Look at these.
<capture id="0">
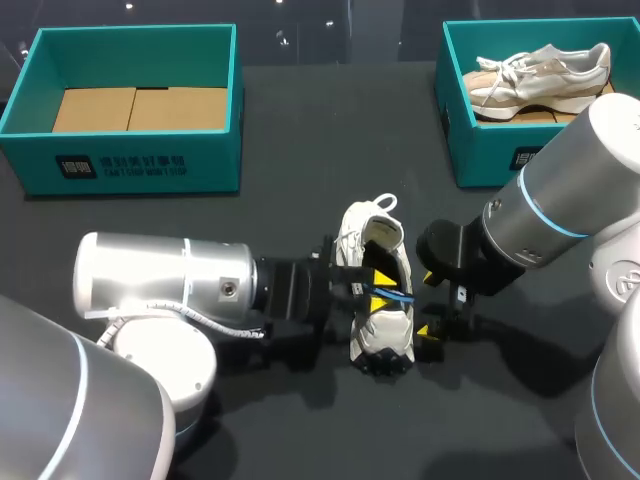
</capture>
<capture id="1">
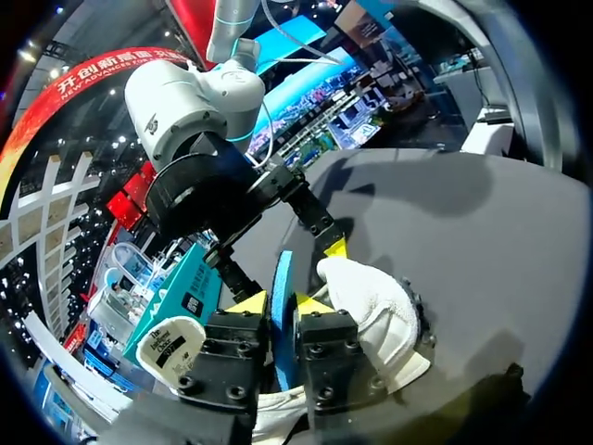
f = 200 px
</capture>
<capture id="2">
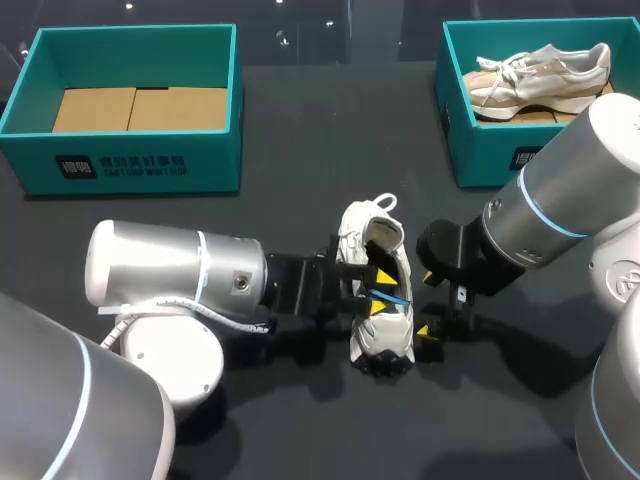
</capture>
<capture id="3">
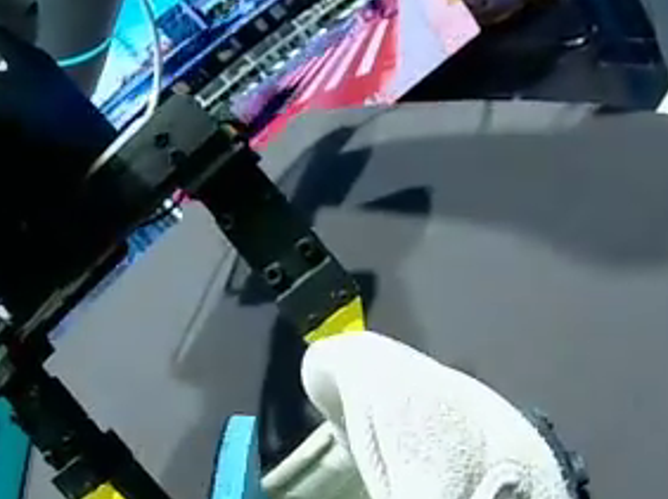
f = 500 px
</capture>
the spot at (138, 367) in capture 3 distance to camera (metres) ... 0.46
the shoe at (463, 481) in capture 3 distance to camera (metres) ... 0.08
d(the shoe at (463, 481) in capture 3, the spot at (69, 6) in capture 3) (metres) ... 0.28
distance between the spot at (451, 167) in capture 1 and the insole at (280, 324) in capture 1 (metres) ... 0.32
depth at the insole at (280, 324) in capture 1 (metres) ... 0.09
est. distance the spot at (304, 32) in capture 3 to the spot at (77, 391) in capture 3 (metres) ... 2.27
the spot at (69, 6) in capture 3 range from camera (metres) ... 0.23
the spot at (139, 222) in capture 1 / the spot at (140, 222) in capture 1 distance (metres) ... 0.03
